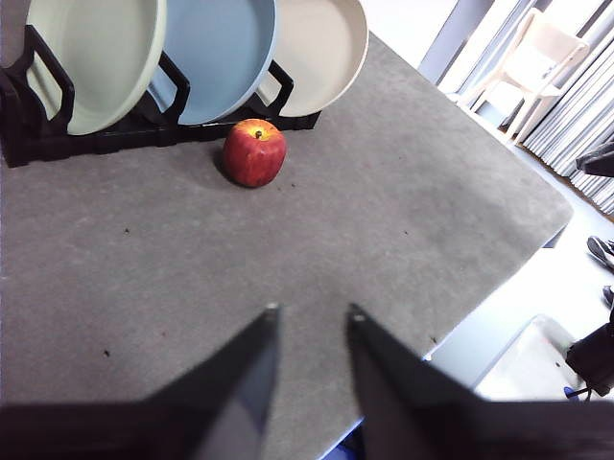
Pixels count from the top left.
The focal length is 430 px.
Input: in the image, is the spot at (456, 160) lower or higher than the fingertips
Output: higher
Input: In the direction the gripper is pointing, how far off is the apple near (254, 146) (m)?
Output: 0.355m
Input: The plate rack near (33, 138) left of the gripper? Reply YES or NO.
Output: YES
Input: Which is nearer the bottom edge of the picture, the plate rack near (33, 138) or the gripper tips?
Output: the gripper tips
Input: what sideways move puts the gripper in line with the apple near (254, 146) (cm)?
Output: 6.4cm left
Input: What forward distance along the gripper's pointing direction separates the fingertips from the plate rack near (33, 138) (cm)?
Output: 29.5cm
